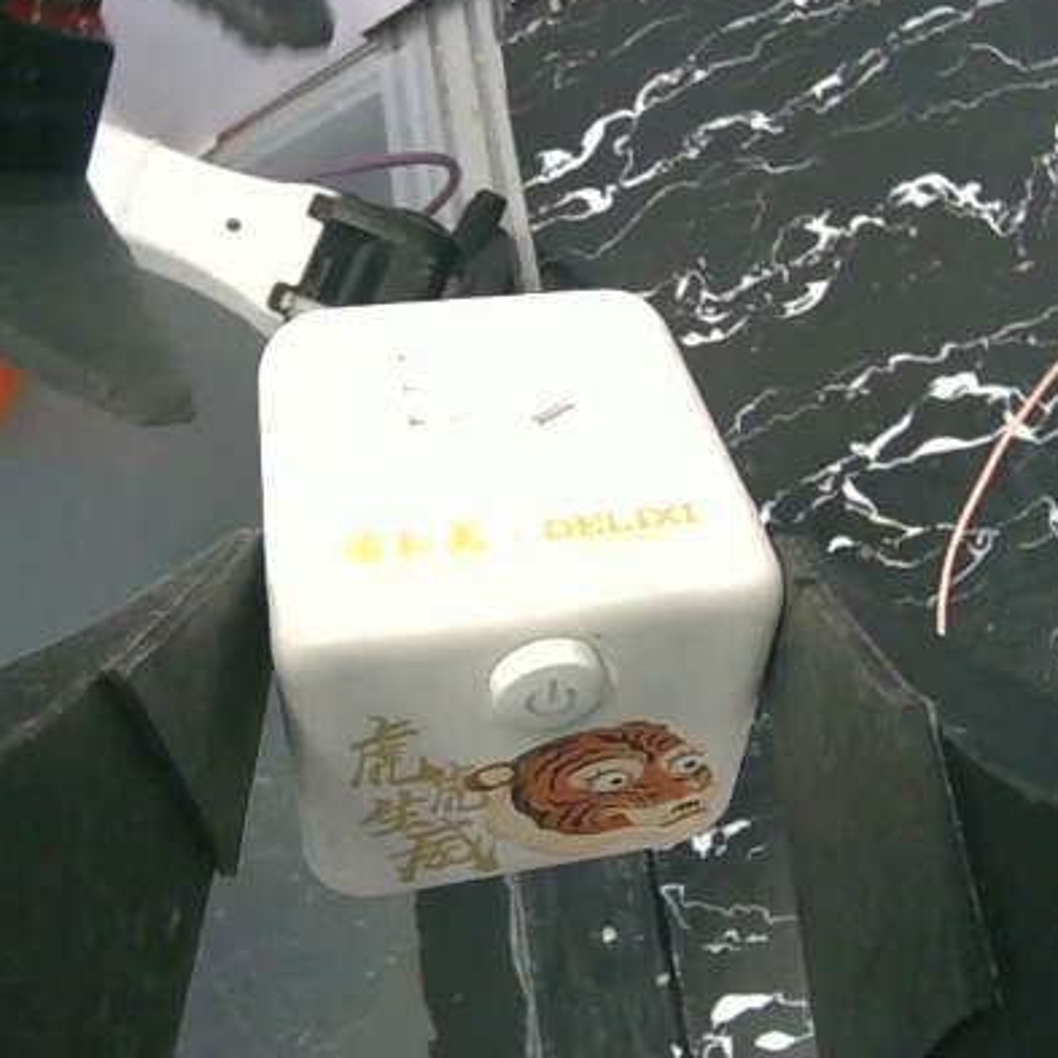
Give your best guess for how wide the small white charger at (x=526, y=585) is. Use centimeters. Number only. 5.4
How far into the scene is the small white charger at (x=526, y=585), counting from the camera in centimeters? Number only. 12.2
